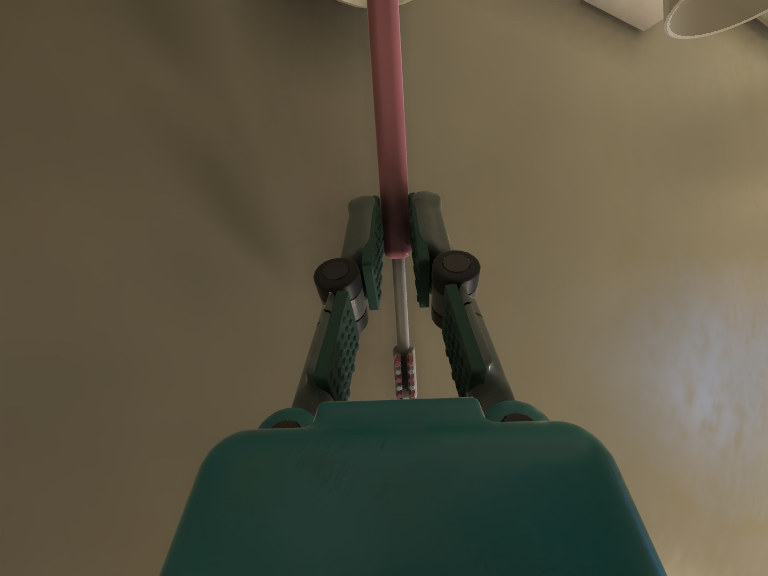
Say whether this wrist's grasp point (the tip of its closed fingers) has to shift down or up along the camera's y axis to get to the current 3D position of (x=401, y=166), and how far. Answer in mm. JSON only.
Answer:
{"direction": "up", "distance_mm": 32}

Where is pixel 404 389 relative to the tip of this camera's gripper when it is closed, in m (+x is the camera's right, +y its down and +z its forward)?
(0.005, 0.072, 0.029)

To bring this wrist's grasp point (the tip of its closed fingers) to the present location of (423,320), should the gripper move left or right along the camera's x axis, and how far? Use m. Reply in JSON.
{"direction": "right", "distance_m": 0.020}

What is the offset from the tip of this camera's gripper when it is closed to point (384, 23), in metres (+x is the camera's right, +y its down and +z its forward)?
(-0.005, -0.086, -0.004)

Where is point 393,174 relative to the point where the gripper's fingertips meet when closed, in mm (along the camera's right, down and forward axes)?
(-1, -29, 6)

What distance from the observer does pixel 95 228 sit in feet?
0.454

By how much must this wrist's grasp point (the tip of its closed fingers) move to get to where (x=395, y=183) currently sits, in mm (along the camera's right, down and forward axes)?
(0, -25, 7)

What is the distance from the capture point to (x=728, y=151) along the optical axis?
40.8 cm

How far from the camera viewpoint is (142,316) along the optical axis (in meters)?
0.145

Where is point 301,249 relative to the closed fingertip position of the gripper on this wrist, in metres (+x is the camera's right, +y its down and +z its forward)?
(-0.050, 0.000, 0.041)

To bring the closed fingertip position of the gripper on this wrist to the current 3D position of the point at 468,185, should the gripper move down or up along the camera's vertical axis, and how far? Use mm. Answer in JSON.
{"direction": "up", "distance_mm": 51}

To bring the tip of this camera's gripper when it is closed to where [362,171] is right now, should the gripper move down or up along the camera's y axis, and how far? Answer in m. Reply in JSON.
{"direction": "up", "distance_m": 0.048}

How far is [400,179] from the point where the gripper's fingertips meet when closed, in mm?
27

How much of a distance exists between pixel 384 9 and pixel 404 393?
6.63 inches

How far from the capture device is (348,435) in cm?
5.6

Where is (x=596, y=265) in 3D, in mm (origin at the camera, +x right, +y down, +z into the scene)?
(188, -20, 287)

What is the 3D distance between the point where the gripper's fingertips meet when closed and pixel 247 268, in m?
0.080

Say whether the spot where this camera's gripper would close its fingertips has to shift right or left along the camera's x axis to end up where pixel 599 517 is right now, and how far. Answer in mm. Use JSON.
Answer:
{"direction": "right", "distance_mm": 24}
